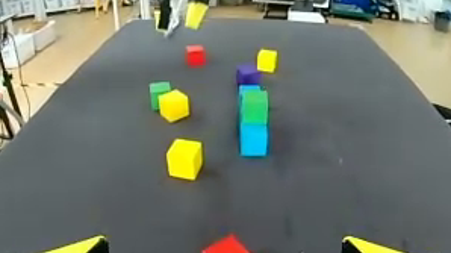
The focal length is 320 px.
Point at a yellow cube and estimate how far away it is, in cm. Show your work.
Location: (185, 156)
Edge pixels: (184, 140), (184, 179)
Apparent span = 179 - 140 = 39 px
Actual span ~ 4.3 cm
Distance = focal length * actual span / apparent span = 320 * 4.3 / 39 = 35.3 cm
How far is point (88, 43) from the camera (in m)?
2.95
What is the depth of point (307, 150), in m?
0.39
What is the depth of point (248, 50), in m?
0.66
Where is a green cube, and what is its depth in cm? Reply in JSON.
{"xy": [158, 88], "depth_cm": 45.4}
